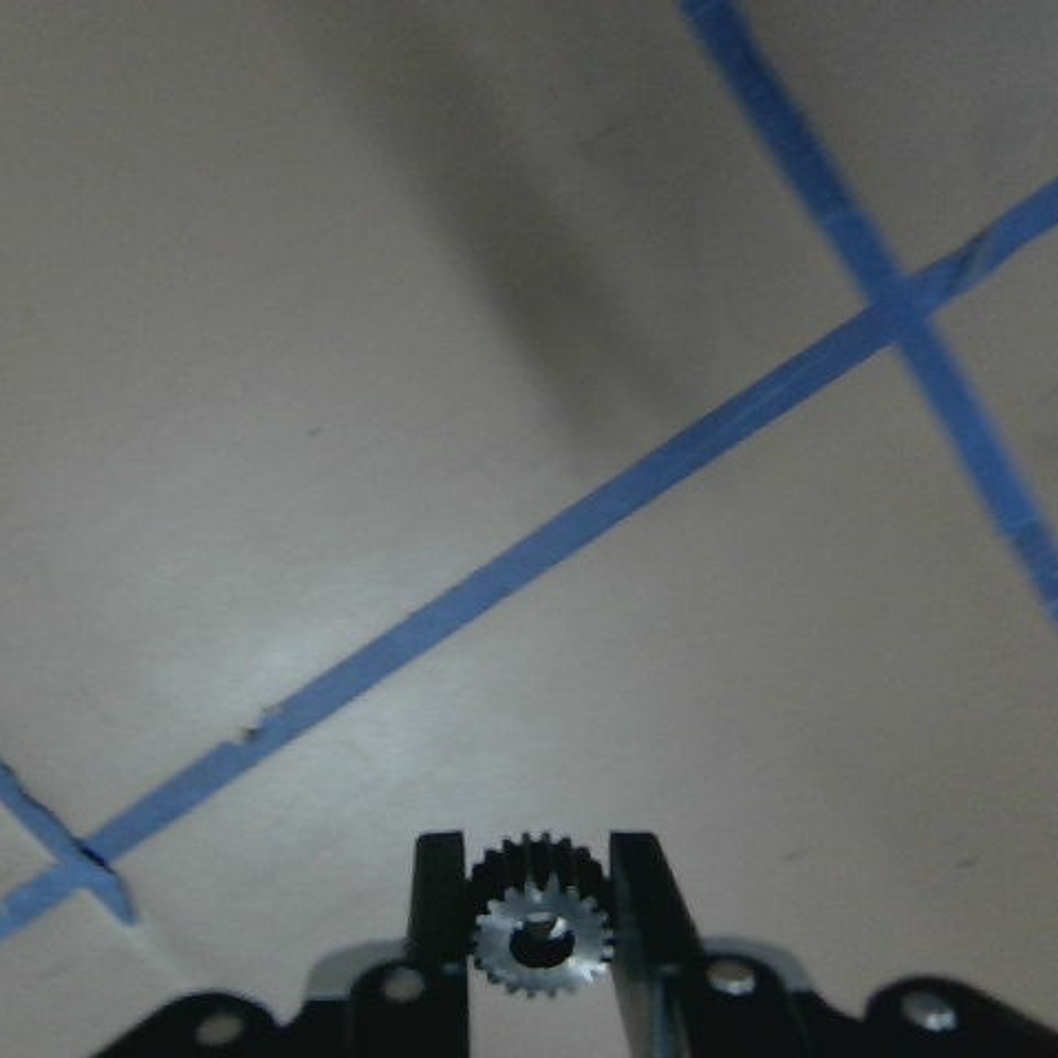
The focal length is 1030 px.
Input: Grasp planning: width of the small dark toothed gear seen at (541, 942)? (Unit: mm) Number only.
Output: 18
Input: Where along the depth axis is the small dark toothed gear seen at (541, 942), counting from the camera? (Unit: mm) Number only.
Output: 140
